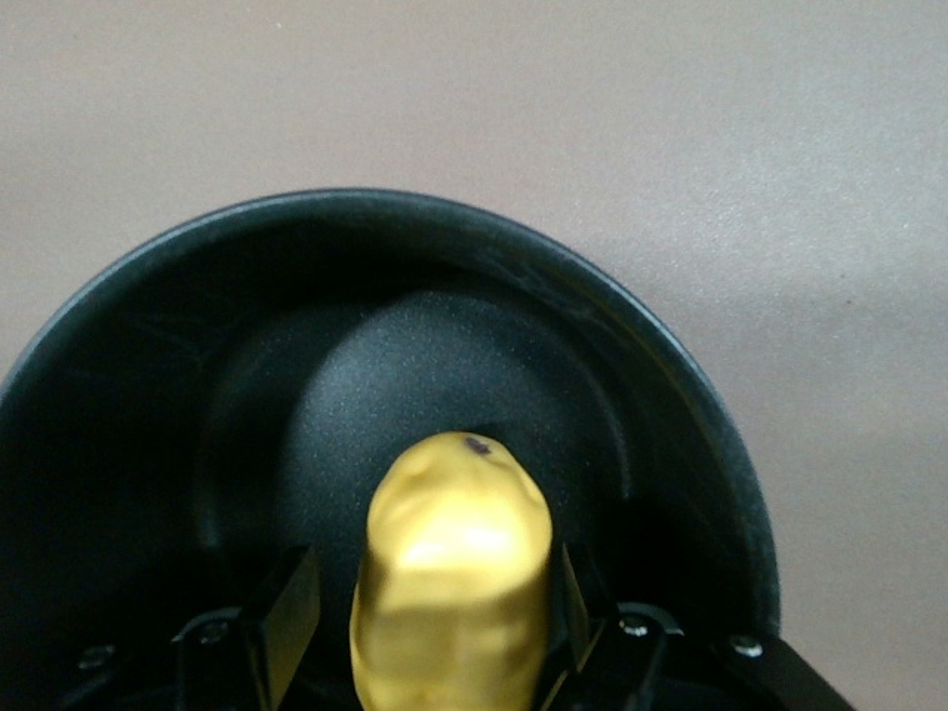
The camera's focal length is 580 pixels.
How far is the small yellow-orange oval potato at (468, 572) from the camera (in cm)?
15.1
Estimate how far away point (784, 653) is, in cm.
10.1
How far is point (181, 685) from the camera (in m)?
0.096
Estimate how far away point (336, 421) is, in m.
0.204
